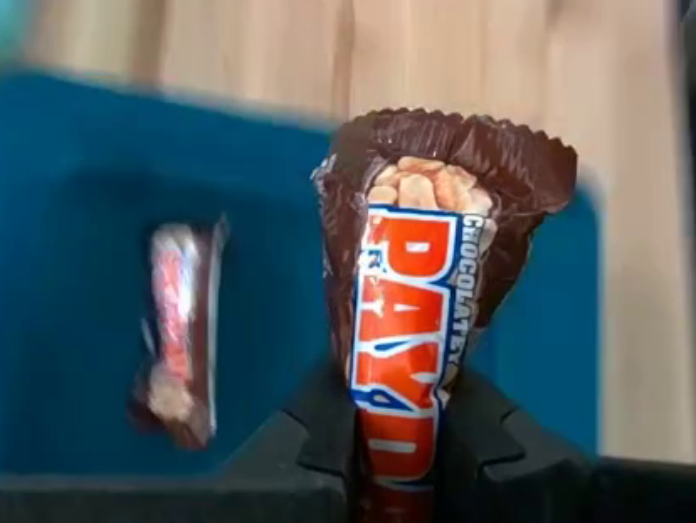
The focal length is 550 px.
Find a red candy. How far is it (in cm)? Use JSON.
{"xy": [179, 328], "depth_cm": 22.3}
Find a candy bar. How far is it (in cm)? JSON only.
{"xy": [436, 271], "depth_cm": 7.4}
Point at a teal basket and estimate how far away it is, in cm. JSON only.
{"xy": [42, 306], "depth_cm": 24.2}
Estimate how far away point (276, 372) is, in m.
0.26
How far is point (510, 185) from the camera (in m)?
0.08
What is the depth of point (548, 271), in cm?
26.0
